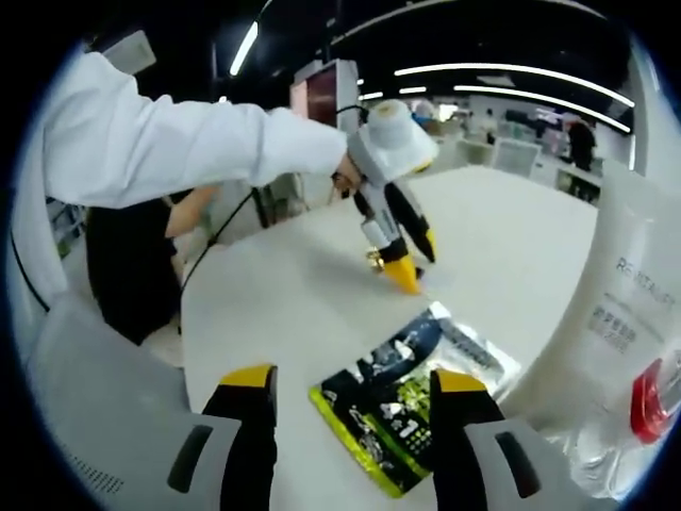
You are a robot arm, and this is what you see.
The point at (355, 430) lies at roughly 14 cm from the camera.
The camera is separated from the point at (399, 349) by 20 cm.
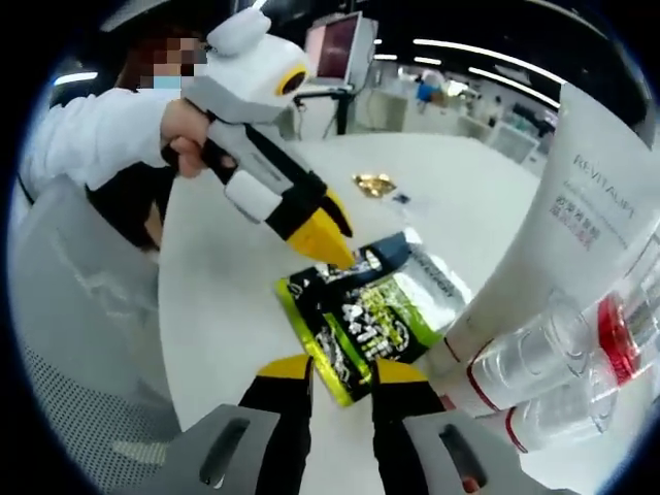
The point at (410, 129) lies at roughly 241 cm from the camera.
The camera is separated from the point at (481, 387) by 6 cm.
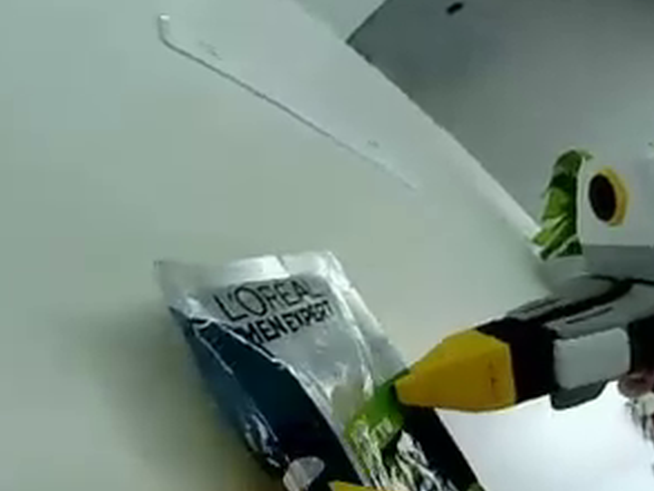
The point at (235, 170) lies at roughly 23 cm from the camera.
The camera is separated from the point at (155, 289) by 14 cm.
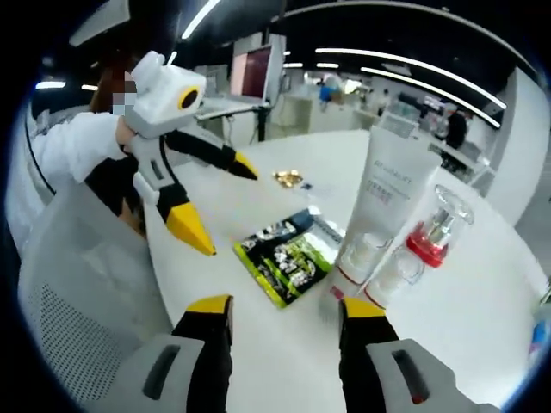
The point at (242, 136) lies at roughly 190 cm from the camera.
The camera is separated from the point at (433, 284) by 21 cm.
